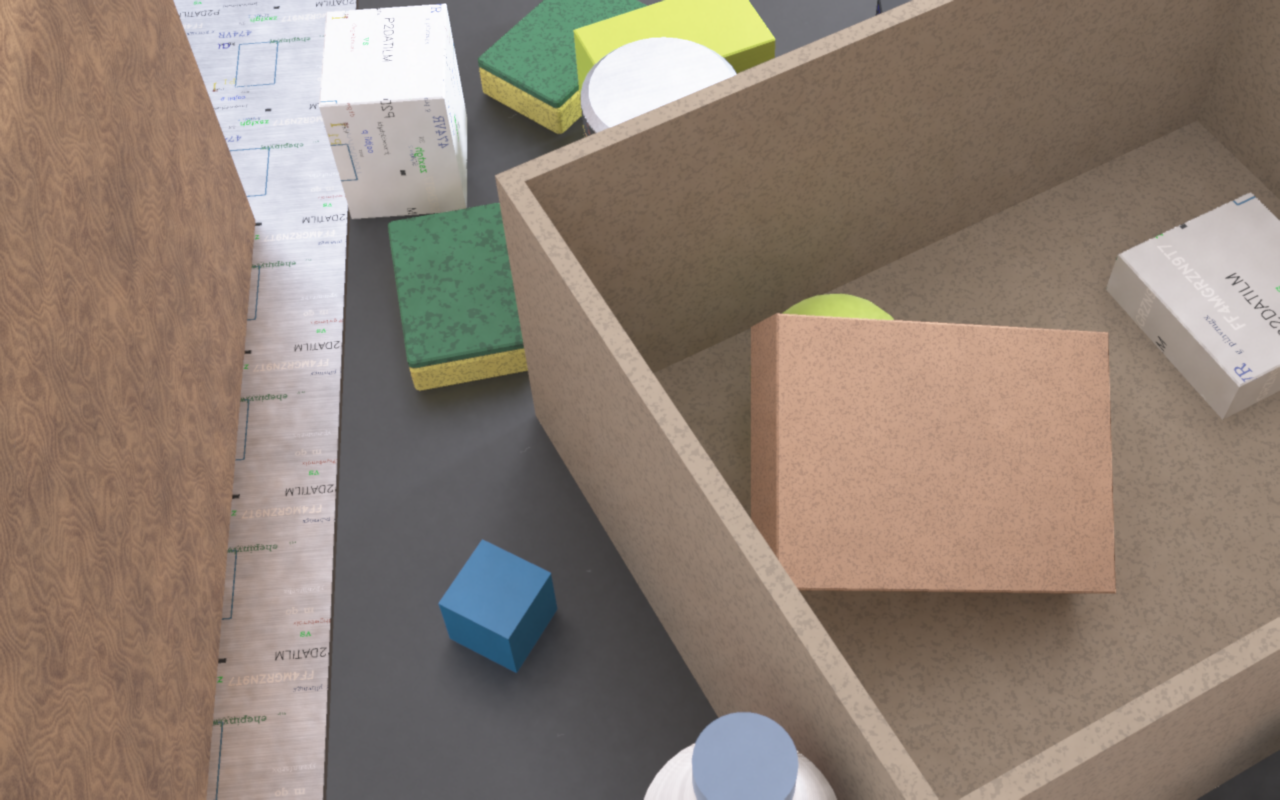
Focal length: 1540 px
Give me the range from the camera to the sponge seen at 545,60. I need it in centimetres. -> 83.6cm
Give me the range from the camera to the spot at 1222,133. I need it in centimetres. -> 81.1cm
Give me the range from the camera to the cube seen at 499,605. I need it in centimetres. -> 64.5cm
